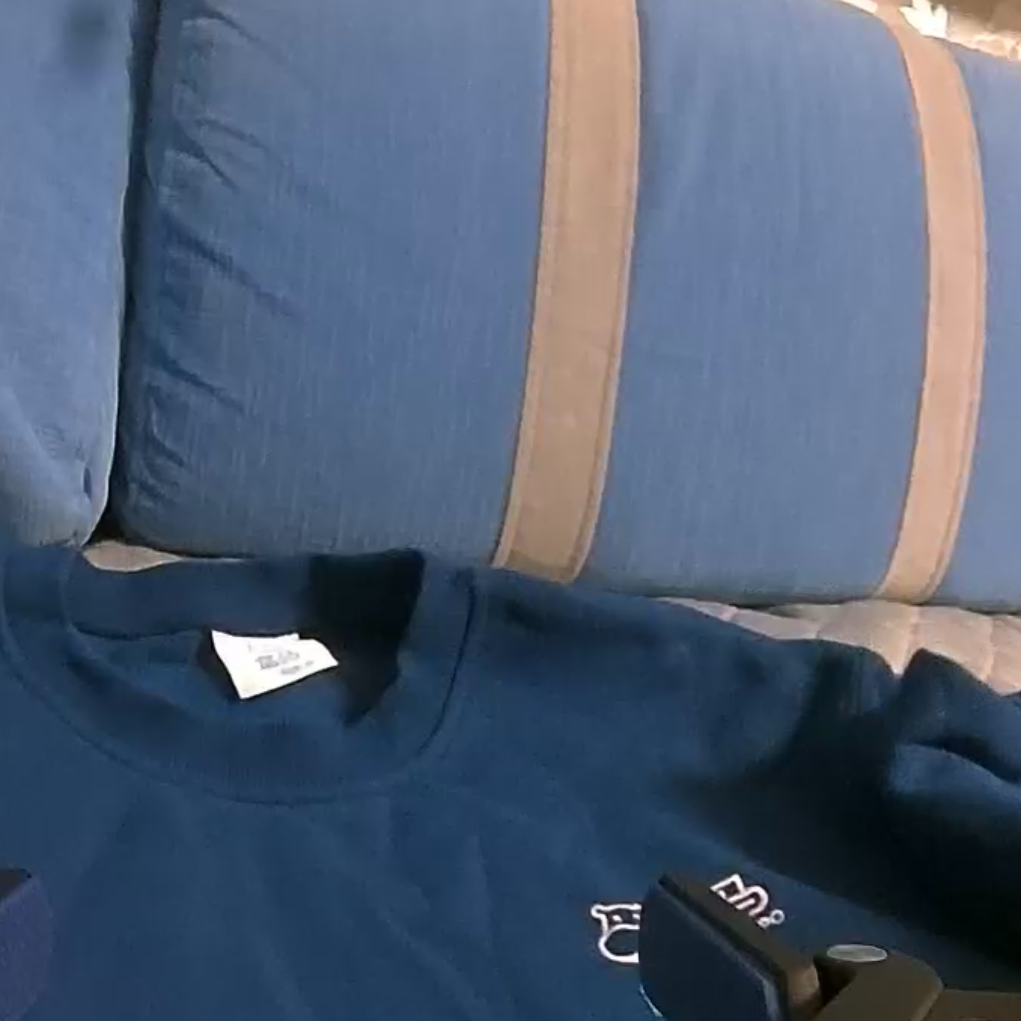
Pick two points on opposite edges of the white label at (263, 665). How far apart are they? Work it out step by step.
True size ≈ 3.8 cm
Endpoints: (223, 664), (329, 668)
Apparent size = √((329 - 223)² + (668 - 664)²) = 106 px
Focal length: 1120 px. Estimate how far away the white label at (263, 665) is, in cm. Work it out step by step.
Depth = focal length · true size / apparent size = 1120 · 3.8 / 106 = 40.2 cm
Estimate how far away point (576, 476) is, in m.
0.479
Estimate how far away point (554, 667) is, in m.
0.410
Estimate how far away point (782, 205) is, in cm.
46.6
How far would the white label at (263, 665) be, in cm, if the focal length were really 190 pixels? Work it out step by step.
Depth = focal length · true size / apparent size = 190 · 3.8 / 106 = 6.8 cm
